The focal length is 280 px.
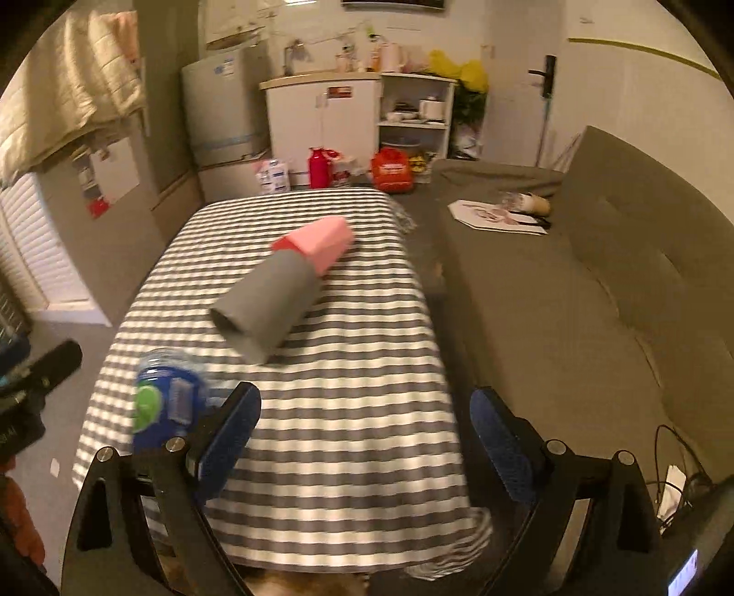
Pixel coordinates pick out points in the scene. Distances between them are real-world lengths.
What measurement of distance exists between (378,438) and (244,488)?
115mm

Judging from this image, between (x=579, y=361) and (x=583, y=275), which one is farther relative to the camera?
(x=583, y=275)

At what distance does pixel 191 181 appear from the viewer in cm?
154.3

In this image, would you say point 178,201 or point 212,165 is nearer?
point 178,201

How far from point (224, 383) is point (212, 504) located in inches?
4.54

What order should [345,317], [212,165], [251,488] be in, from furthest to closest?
[212,165] → [345,317] → [251,488]

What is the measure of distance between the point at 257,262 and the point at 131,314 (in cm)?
20.4

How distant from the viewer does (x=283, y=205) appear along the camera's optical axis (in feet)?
1.586

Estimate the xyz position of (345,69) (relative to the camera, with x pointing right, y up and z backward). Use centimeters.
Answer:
(-13.9, 151.8, -132.5)

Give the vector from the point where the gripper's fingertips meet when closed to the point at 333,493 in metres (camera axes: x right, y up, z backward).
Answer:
(-0.026, -0.100, -0.045)

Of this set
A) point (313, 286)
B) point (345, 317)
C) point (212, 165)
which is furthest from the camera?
point (212, 165)

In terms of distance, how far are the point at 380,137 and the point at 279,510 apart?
2088 mm

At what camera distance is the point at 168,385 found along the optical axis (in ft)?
0.536

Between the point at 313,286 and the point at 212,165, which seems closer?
the point at 313,286

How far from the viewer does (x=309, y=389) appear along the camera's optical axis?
0.236 m

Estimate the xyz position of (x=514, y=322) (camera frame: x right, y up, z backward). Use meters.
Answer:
(0.325, -0.034, -0.564)

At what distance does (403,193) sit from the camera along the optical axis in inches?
69.42

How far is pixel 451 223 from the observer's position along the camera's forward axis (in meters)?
0.846

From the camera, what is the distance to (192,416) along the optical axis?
16.2 cm

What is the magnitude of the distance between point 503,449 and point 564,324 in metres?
0.641

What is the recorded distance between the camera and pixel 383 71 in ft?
4.374

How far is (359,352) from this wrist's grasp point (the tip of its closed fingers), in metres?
0.134

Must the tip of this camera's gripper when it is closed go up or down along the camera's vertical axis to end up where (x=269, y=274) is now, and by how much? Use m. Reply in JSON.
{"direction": "up", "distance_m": 0.066}

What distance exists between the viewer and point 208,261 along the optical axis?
1.209ft

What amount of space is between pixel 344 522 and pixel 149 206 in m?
1.724

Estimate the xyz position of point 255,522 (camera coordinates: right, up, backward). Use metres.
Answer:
(-0.083, -0.158, -0.152)

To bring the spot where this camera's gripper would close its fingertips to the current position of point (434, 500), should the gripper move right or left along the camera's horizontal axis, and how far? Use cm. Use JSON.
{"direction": "right", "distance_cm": 4.8}
